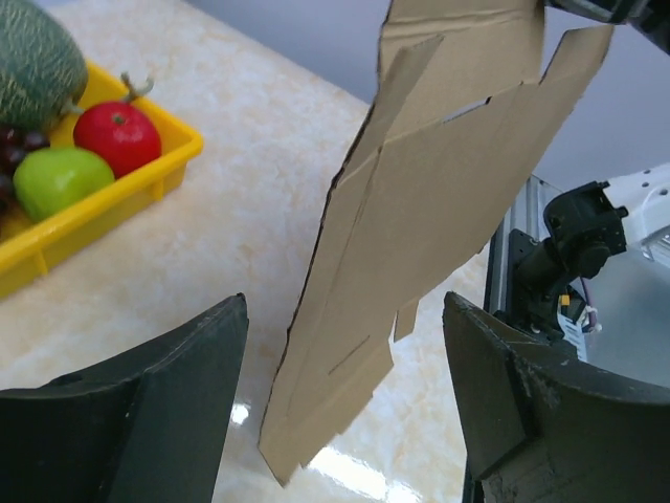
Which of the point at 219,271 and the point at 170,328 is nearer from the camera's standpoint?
the point at 170,328

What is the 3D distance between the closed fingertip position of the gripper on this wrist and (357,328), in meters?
0.113

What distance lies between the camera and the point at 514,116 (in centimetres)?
22.8

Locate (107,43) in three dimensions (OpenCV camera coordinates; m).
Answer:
(-0.322, -0.288, 0.558)

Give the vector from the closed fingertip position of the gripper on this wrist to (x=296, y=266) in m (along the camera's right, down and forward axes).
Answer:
(-0.047, -0.004, 0.289)

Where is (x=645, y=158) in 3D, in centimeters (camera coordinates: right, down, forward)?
(53.4, -16.3, 70.8)

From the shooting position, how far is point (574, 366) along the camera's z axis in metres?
0.083

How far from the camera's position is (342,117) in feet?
2.185

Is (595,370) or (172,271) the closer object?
(595,370)

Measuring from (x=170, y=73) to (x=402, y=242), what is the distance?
51.1 cm

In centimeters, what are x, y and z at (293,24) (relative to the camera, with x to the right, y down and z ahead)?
(-8.6, -41.6, 74.2)

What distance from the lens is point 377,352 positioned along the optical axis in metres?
0.361

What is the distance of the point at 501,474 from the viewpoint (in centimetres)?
9.5

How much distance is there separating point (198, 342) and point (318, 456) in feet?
0.860

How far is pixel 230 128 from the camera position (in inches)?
21.31

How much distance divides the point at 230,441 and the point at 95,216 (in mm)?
214

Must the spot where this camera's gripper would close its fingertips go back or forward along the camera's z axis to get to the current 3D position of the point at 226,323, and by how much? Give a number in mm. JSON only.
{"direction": "back", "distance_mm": 22}

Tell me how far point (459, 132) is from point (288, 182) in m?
0.358

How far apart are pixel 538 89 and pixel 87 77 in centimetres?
40.4

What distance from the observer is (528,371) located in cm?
8.1

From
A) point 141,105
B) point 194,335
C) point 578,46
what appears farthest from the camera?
point 141,105

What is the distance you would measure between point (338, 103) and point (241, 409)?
53.2cm

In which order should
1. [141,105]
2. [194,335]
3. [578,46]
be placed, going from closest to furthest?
1. [194,335]
2. [578,46]
3. [141,105]

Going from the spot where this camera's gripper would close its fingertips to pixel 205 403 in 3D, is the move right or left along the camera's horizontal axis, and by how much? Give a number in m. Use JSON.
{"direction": "left", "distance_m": 0.037}

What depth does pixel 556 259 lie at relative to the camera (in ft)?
1.654

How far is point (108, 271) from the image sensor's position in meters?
0.355

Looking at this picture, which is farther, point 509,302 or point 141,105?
point 509,302
